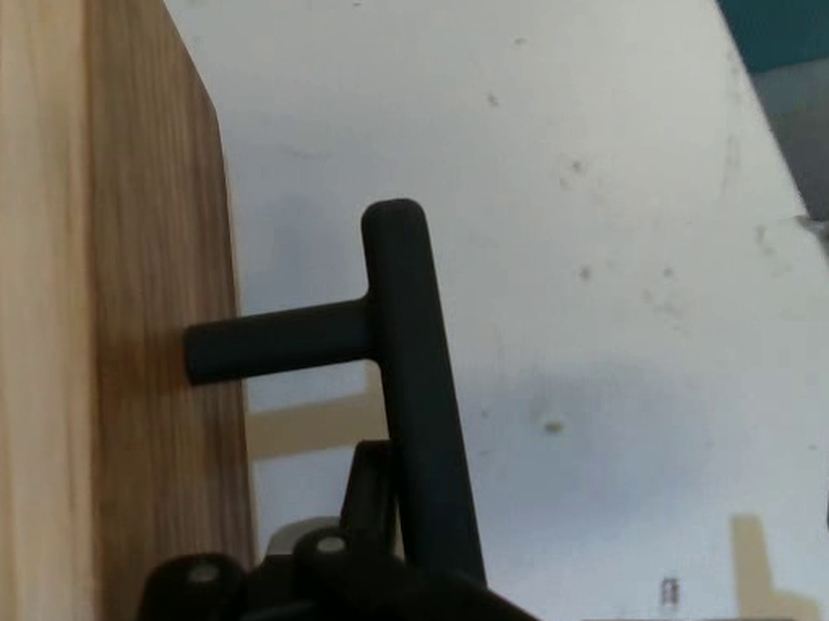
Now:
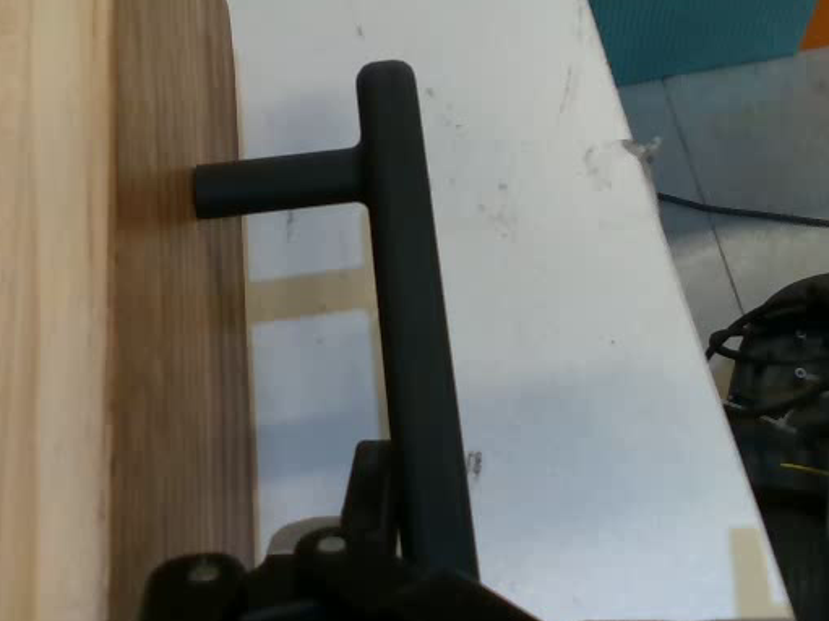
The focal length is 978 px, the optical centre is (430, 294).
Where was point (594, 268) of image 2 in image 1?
[781, 362]
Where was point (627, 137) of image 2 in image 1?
[802, 212]
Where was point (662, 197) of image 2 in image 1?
hidden
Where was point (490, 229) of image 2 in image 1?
[660, 319]
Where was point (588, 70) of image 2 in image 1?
[749, 138]
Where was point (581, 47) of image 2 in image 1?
[739, 112]
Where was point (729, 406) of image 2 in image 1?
hidden
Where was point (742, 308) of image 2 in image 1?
hidden
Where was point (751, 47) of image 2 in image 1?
[802, 53]
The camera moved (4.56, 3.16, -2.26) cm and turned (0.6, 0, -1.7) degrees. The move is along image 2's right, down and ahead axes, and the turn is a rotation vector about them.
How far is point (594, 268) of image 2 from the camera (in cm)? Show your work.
Same point in image 1: (781, 362)
Lens distortion: small
Without the rotation = (781, 362) rotated by (-0.6, 0, 1.7) degrees = (779, 383)
Shift in x = 779 − 594 = 185 px
Pixels from centre = 779 − 430 = 349 px
Depth = (focal length × move right − pixels from centre × move ahead) ÷ shift = (978 × 4.56 − 349 × (-2.26)) ÷ 185 = (4459.68 − (-788.74)) ÷ 185 = 5248.42 ÷ 185 = 28.4 cm
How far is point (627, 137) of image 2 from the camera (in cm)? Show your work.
Same point in image 1: (802, 212)
Lens distortion: small
Without the rotation = (802, 212) rotated by (-0.6, 0, 1.7) degrees = (804, 233)
Shift in x = 804 − 627 = 177 px
Pixels from centre = 804 − 430 = 374 px
Depth = (focal length × move right − pixels from centre × move ahead) ÷ shift = (978 × 4.56 − 374 × (-2.26)) ÷ 177 = (4459.68 − (-845.24)) ÷ 177 = 5304.92 ÷ 177 = 30.0 cm
